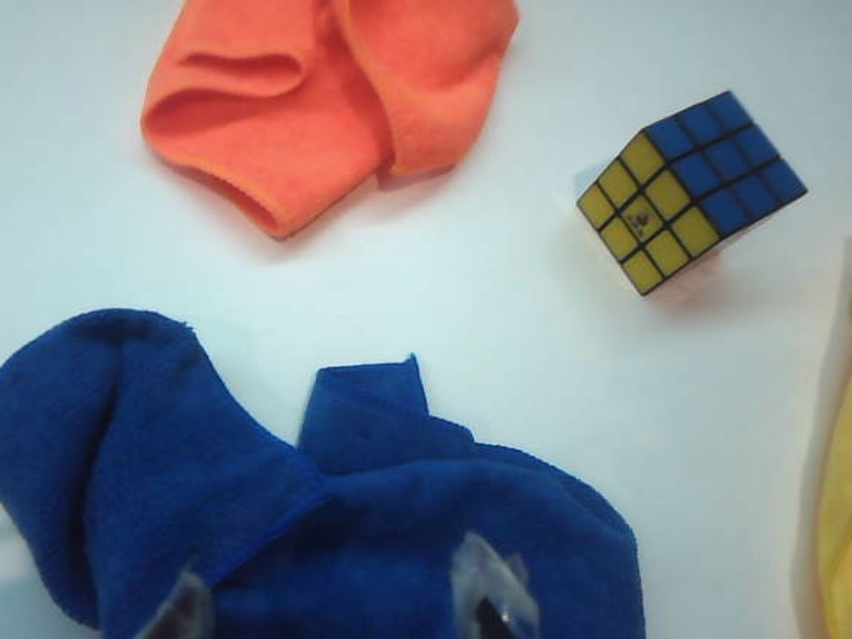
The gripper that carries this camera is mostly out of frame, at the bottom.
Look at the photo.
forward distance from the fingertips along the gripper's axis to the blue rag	10.0 centimetres
